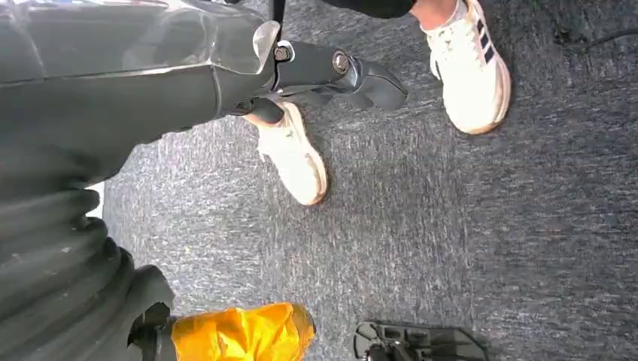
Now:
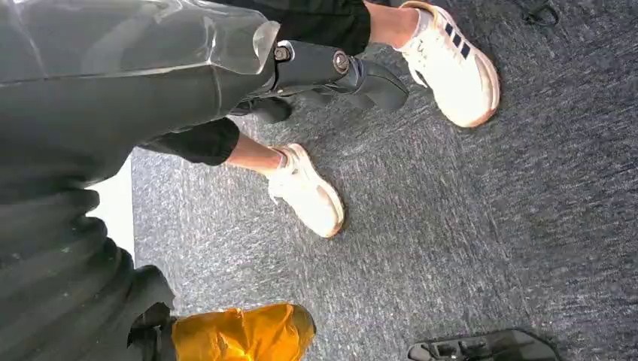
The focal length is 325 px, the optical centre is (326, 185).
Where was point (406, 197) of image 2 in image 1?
[390, 186]
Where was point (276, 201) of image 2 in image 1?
[262, 158]
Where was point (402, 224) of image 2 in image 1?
[379, 211]
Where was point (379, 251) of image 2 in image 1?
[351, 231]
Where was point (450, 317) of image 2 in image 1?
[402, 305]
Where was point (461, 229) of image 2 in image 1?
[433, 229]
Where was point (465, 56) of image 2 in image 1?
[487, 60]
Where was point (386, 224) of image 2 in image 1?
[364, 207]
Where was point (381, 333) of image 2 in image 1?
[336, 304]
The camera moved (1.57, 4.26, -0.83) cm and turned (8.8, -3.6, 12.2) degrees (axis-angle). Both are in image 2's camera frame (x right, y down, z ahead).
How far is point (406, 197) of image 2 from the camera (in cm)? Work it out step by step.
Same point in image 1: (390, 186)
Lens distortion: small
Without the rotation = (390, 186) rotated by (-8.8, 3.6, -12.2) degrees = (416, 220)
Shift in y = 220 - 197 = 23 px
Pixels from centre = 220 - 185 = 35 px
Depth = (focal length · move down - pixels from centre · move ahead) / shift = (325 · 4.26 - 35 · (-0.83)) / 23 = (1384.5 - (-29.05)) / 23 = 1413.55 / 23 = 61.5 cm
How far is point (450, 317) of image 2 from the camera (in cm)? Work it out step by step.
Same point in image 1: (402, 305)
Lens distortion: small
Without the rotation = (402, 305) rotated by (-8.8, 3.6, -12.2) degrees = (461, 345)
Shift in y = 345 - 317 = 28 px
Pixels from centre = 345 - 185 = 160 px
Depth = (focal length · move down - pixels from centre · move ahead) / shift = (325 · 4.26 - 160 · (-0.83)) / 28 = (1384.5 - (-132.8)) / 28 = 1517.3 / 28 = 54.2 cm
